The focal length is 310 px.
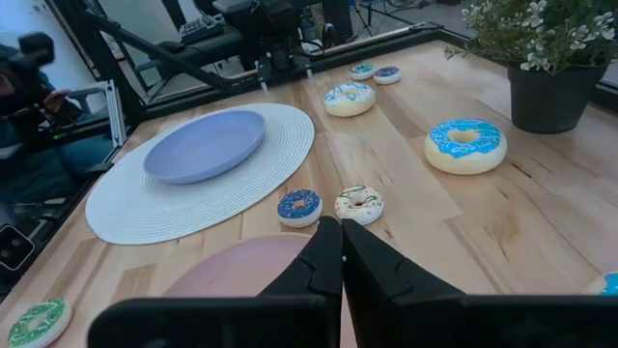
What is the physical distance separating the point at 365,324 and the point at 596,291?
221mm

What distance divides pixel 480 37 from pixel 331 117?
9.37 inches

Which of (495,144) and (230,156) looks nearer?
(495,144)

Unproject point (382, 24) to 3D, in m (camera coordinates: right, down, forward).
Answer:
(0.805, -1.670, 3.463)

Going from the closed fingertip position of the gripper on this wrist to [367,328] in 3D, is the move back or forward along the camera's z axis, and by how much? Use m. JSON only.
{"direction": "back", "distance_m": 0.035}

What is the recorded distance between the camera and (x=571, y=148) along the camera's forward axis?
0.324m

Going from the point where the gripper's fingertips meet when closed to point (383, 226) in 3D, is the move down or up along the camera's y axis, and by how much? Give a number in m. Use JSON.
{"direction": "down", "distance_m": 0.030}

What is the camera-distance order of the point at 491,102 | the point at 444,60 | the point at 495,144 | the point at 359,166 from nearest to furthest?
the point at 495,144, the point at 359,166, the point at 491,102, the point at 444,60

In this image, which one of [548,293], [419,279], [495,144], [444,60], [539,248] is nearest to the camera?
[419,279]

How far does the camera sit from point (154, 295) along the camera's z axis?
0.295 metres

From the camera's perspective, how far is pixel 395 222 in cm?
29.9

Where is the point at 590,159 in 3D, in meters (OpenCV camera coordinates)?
(0.276, -0.017, 0.306)

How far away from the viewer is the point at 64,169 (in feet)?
1.899

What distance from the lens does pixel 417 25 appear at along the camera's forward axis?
767 mm

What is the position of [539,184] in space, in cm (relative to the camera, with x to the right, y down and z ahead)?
(21.7, 0.8, 29.5)

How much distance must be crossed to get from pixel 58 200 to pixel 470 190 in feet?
1.900

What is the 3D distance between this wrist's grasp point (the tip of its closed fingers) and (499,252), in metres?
0.201

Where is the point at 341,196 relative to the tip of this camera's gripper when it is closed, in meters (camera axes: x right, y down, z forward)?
(0.021, 0.003, 0.213)

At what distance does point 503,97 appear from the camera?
0.438 metres

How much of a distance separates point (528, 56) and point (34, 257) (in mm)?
576

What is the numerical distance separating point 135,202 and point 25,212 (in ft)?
0.575

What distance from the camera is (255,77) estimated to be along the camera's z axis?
28.46 inches

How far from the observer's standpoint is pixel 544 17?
0.859ft

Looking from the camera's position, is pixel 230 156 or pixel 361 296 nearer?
pixel 361 296

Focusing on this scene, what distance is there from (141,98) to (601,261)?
0.828m

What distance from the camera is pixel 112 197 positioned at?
46.2 centimetres

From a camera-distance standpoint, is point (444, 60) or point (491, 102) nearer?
point (491, 102)
